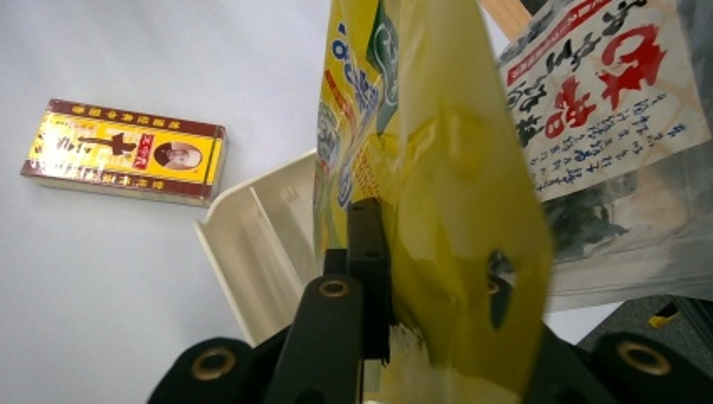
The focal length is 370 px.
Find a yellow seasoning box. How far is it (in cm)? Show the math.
Pixel: (105, 150)
Edge pixels: (118, 193), (131, 112)
Span in the image = √((131 - 118)² + (193 - 112)²) = 82 px
True span ≈ 6.1 cm
Distance = focal length × true span / span in the image = 370 × 6.1 / 82 = 27.5 cm
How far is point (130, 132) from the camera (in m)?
0.261
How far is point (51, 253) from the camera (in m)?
0.250
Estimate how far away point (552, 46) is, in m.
0.180
